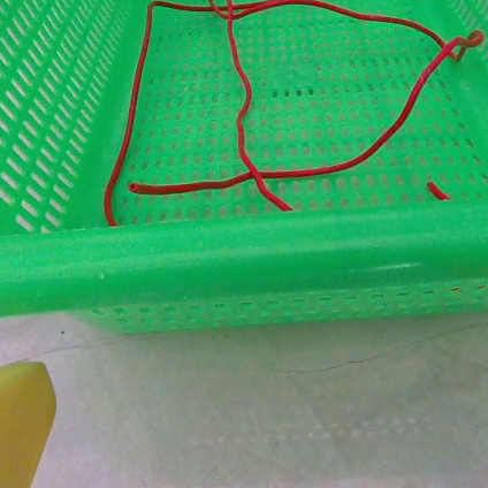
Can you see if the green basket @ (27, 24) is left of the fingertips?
yes
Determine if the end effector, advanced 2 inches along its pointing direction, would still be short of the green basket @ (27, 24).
yes
